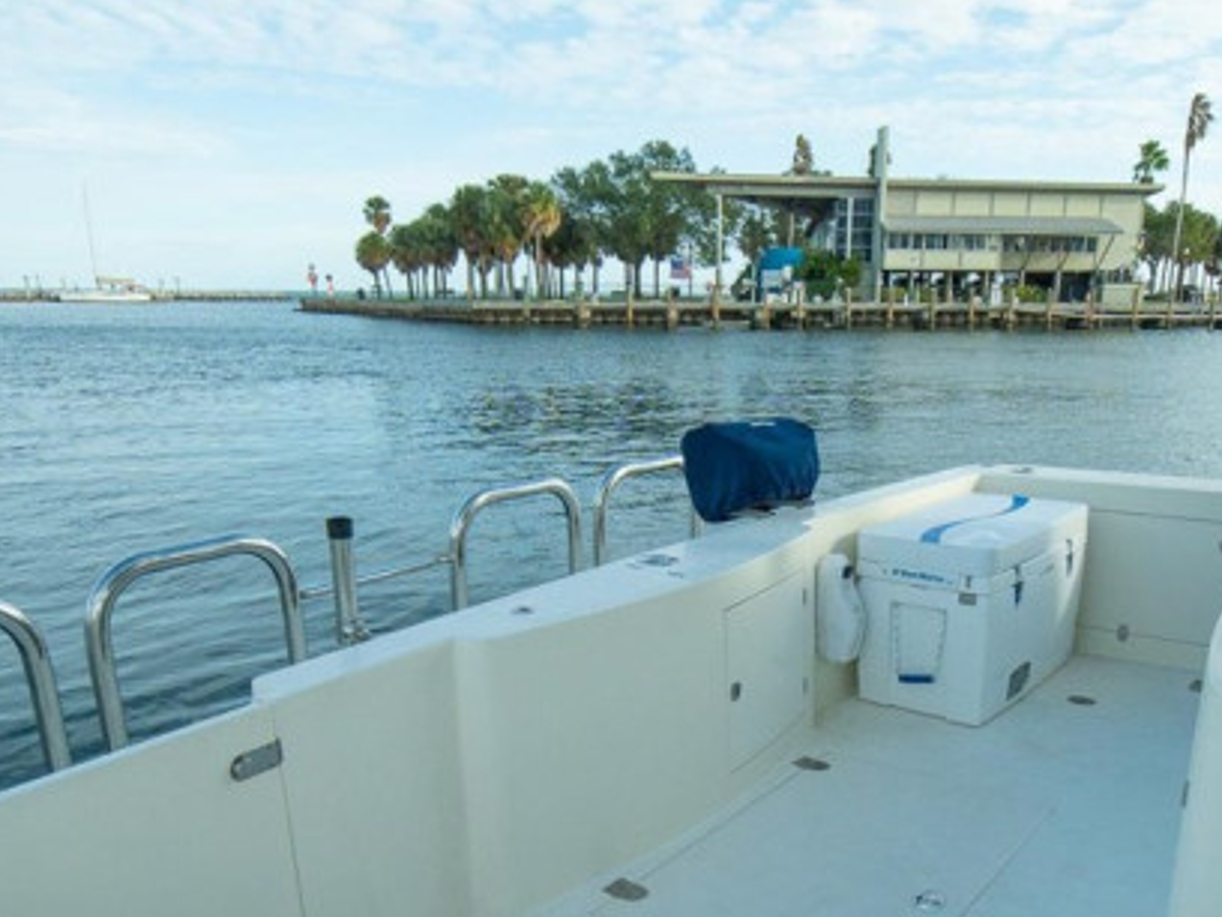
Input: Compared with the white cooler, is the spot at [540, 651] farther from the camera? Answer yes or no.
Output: No
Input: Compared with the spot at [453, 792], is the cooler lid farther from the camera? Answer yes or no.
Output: Yes
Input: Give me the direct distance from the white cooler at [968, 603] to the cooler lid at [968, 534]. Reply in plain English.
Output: The direct distance between the white cooler at [968, 603] and the cooler lid at [968, 534] works out to 20 centimeters.
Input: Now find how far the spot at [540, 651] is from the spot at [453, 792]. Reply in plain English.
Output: Going straight from the spot at [453, 792] to the spot at [540, 651] covers 34 centimeters.
